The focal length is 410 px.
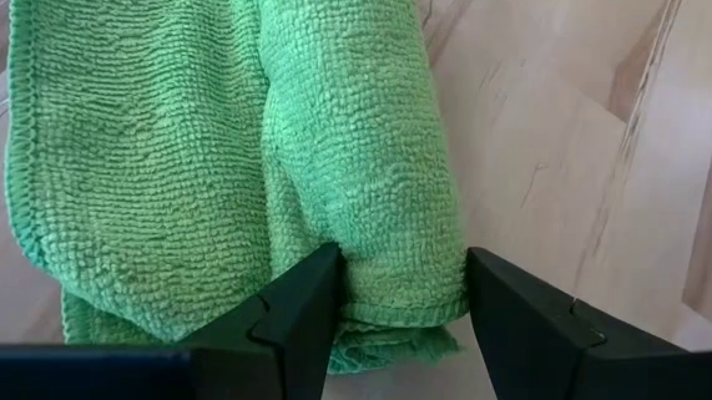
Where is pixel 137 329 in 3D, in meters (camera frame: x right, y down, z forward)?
(-0.057, 0.034, 0.108)

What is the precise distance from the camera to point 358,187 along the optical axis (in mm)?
98

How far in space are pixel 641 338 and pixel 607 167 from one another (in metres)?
0.115

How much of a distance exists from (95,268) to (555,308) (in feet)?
0.342

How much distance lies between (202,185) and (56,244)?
0.036 m

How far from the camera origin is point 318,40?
10.3 centimetres

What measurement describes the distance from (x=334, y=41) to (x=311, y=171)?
3.3 centimetres

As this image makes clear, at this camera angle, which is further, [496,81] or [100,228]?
[496,81]

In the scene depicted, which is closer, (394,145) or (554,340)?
(554,340)

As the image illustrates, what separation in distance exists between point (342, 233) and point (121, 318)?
2.46 inches

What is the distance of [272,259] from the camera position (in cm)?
11.1

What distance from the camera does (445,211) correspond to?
9.8cm

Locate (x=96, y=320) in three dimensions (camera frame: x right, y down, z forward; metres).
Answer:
(-0.066, 0.031, 0.105)

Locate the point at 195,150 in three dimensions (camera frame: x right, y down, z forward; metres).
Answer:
(-0.046, -0.014, 0.116)

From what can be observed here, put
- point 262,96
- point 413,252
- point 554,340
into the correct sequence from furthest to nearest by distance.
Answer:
point 262,96 → point 413,252 → point 554,340

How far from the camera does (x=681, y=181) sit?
16.0 centimetres

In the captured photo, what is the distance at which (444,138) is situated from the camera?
106mm

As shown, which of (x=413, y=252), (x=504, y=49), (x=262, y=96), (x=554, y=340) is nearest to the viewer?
(x=554, y=340)

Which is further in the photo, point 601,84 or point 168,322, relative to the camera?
point 601,84

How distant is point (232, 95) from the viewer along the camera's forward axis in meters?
0.125

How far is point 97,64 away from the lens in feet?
0.396

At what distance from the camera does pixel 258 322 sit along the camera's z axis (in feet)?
0.217

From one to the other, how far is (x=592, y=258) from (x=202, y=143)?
139 millimetres
